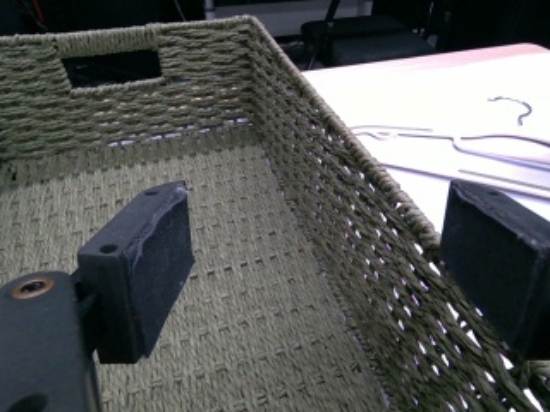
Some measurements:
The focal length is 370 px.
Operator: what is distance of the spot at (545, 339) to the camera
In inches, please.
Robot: 2.9
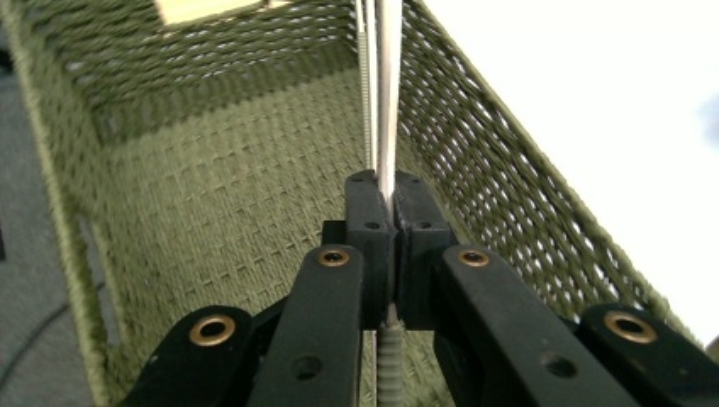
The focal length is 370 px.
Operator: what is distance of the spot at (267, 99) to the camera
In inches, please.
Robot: 13.7
